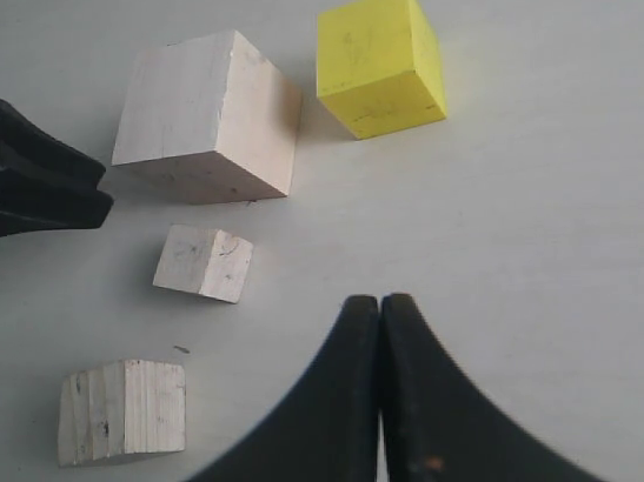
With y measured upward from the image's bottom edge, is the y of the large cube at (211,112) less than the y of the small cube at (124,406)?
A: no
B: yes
A
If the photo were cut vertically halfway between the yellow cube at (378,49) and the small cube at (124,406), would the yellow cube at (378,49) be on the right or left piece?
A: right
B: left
A
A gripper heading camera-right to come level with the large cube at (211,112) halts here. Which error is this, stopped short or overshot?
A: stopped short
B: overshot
B
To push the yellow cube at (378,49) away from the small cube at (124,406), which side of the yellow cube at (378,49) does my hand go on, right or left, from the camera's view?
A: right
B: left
B
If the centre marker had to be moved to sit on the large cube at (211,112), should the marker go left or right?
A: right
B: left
B
